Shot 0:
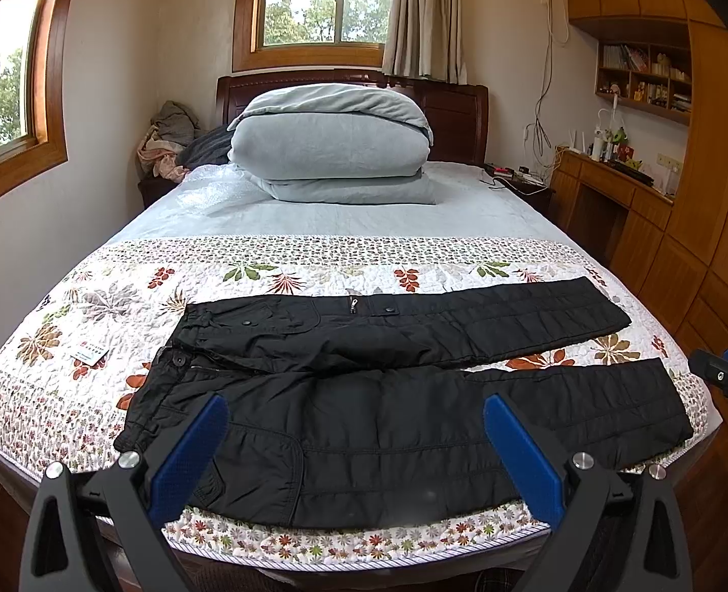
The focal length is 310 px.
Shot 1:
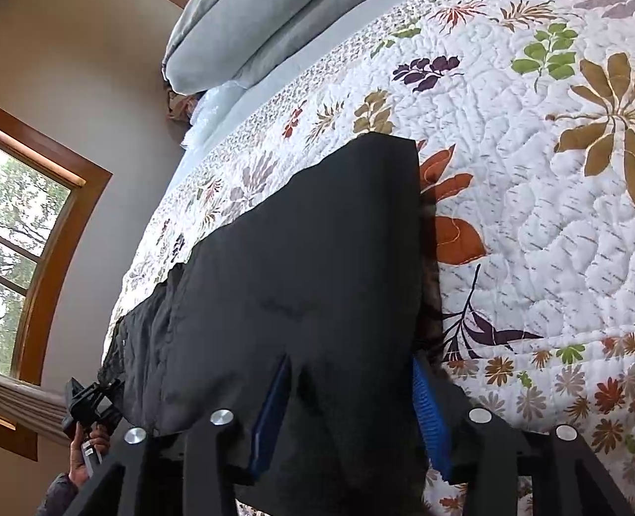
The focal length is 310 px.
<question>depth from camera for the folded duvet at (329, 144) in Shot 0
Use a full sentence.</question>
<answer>Along the camera's viewing axis, the folded duvet at (329, 144) in Shot 0 is 955 millimeters out.</answer>
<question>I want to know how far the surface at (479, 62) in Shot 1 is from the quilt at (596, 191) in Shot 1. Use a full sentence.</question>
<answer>The real-world distance between the surface at (479, 62) in Shot 1 and the quilt at (596, 191) in Shot 1 is approximately 162 millimeters.</answer>
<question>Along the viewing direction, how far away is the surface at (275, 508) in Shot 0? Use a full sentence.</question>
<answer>The depth of the surface at (275, 508) in Shot 0 is 259 millimeters.</answer>
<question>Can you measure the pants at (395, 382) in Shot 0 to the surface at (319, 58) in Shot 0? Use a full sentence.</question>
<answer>The direct distance between the pants at (395, 382) in Shot 0 and the surface at (319, 58) in Shot 0 works out to 2156 millimeters.</answer>
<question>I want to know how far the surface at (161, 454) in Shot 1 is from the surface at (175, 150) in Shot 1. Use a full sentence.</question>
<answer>The distance from the surface at (161, 454) in Shot 1 to the surface at (175, 150) in Shot 1 is 2205 millimeters.</answer>
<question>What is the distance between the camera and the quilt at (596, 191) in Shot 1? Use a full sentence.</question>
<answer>Relative to the camera, the quilt at (596, 191) in Shot 1 sits at a depth of 90 millimeters.</answer>
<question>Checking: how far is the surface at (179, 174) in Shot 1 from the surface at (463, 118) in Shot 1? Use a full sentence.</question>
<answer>The surface at (463, 118) in Shot 1 lies at a distance from the surface at (179, 174) in Shot 1 of about 1190 millimeters.</answer>
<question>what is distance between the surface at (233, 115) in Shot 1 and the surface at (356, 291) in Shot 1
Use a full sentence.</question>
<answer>The vector from the surface at (233, 115) in Shot 1 to the surface at (356, 291) in Shot 1 has a length of 950 millimeters.</answer>
